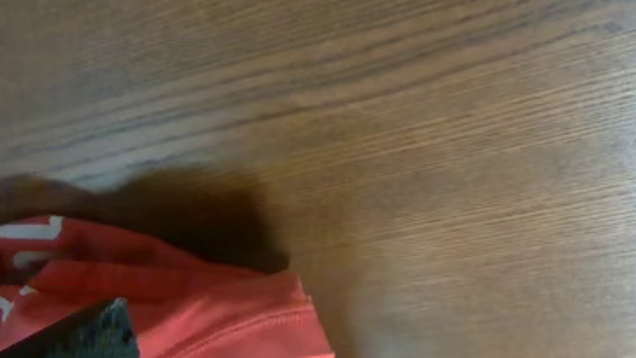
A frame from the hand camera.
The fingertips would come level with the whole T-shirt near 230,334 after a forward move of 101 millimetres.
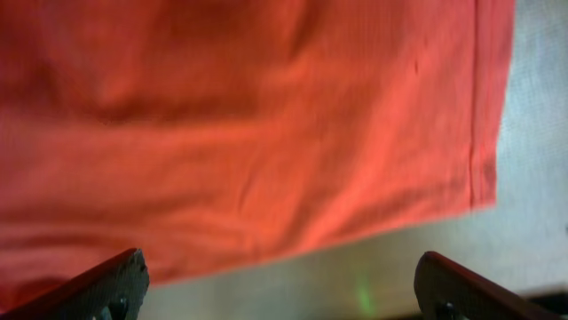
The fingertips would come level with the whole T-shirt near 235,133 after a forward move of 78 millimetres.
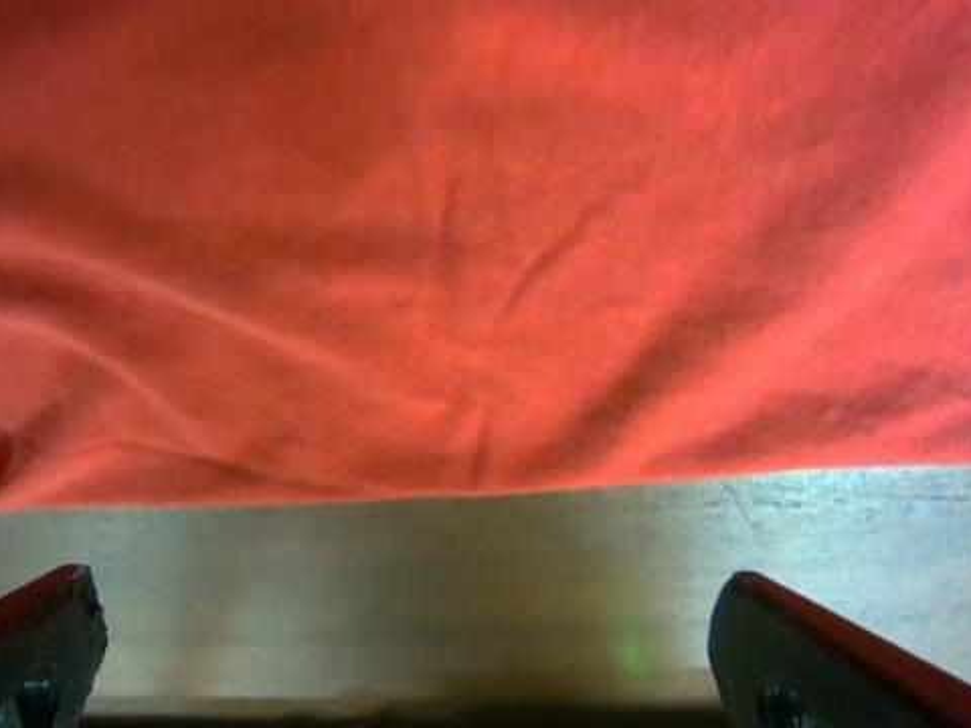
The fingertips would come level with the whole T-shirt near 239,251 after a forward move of 104 millimetres.
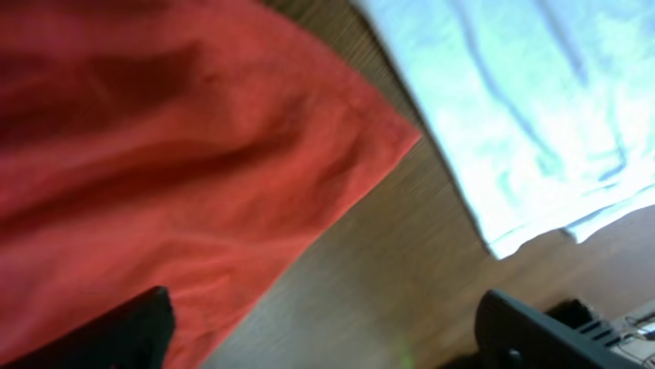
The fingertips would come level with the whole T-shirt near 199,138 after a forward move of 110 millimetres.
